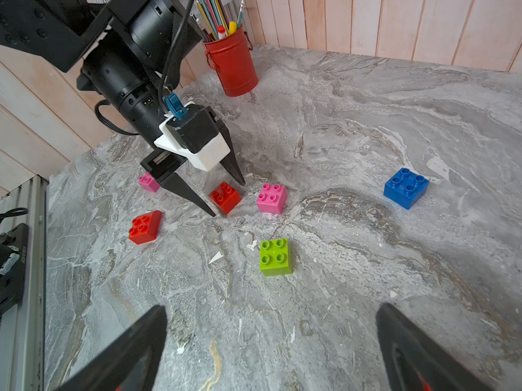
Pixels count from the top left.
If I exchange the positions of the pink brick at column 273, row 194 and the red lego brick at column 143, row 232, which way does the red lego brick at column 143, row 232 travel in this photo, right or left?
right

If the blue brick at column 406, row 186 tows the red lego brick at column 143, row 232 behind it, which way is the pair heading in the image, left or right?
right

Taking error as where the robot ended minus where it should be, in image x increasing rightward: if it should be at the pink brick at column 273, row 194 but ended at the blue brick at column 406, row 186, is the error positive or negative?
positive

